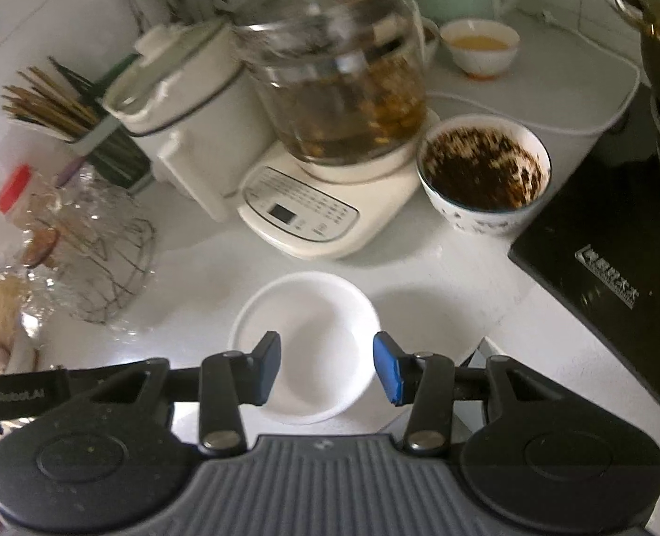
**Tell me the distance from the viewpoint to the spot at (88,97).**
38.4 cm

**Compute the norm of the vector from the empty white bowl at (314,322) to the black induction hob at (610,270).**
27.7 cm

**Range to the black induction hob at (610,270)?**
23.9 cm

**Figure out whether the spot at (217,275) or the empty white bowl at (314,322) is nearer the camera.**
The empty white bowl at (314,322)

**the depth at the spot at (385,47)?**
21.6 cm

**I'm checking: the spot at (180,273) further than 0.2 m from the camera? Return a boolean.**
True

